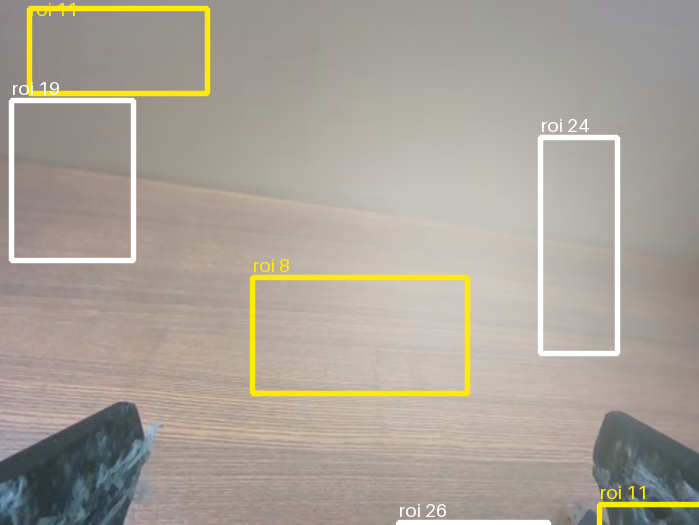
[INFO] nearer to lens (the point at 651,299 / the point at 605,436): The point at 605,436.
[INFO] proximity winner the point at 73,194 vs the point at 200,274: The point at 200,274.
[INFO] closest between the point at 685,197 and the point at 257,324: The point at 257,324.
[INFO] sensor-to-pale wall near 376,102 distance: 0.572 m.
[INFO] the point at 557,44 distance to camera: 0.541 m.
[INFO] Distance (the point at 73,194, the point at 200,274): 0.207 m.
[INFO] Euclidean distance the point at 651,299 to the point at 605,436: 0.568 m.
